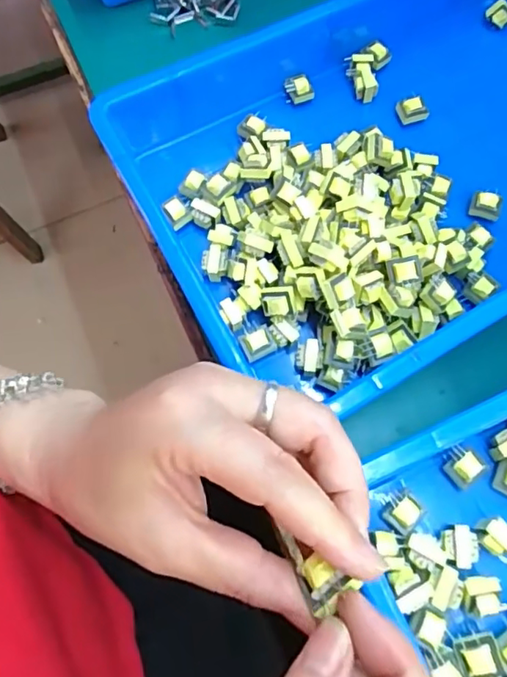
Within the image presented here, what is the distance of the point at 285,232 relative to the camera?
1.115 ft

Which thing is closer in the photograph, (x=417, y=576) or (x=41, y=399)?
(x=41, y=399)

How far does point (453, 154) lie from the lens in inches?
15.56

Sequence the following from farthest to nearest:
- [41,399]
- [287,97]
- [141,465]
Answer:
[287,97] > [41,399] > [141,465]

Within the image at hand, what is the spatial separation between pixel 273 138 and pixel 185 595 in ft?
1.064

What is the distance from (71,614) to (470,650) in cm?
19.1

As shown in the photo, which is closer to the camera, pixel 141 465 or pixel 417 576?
pixel 141 465

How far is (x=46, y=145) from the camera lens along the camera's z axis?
1.232 meters

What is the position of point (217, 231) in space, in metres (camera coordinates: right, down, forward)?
(-0.024, -0.075, 0.352)

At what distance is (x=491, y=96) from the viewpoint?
0.407 meters

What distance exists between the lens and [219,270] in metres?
0.354

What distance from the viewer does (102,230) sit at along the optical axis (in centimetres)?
118.1

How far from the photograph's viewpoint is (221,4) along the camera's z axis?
41.9 centimetres

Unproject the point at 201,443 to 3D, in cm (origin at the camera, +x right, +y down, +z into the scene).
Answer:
(-1.7, 3.0, 18.9)

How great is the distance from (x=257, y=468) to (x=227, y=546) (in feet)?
0.121

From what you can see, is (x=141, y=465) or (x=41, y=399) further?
(x=41, y=399)

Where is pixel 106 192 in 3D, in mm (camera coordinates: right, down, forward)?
(-339, -353, 1218)

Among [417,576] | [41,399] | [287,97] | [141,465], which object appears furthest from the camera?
[287,97]

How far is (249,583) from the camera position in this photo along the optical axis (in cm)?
20.5

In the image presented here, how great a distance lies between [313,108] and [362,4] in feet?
0.264

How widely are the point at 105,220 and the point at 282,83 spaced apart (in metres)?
0.873

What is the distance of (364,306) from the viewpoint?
33.3 cm

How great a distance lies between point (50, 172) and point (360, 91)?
1035mm
